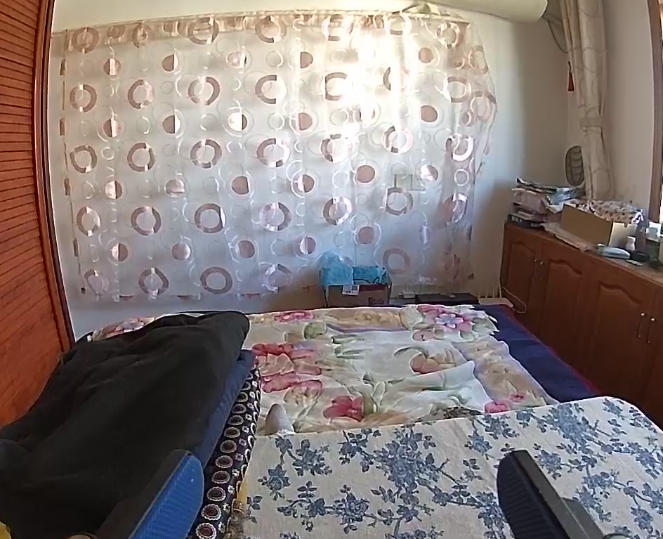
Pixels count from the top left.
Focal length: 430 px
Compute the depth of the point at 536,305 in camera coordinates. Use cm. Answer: ~191.0 cm
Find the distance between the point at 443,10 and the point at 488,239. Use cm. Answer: ~121.9 cm
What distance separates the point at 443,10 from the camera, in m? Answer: ~1.850 m
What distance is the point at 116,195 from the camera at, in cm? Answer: ~184.5 cm
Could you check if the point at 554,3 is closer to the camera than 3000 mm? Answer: Yes
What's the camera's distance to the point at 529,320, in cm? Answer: ~195.6 cm
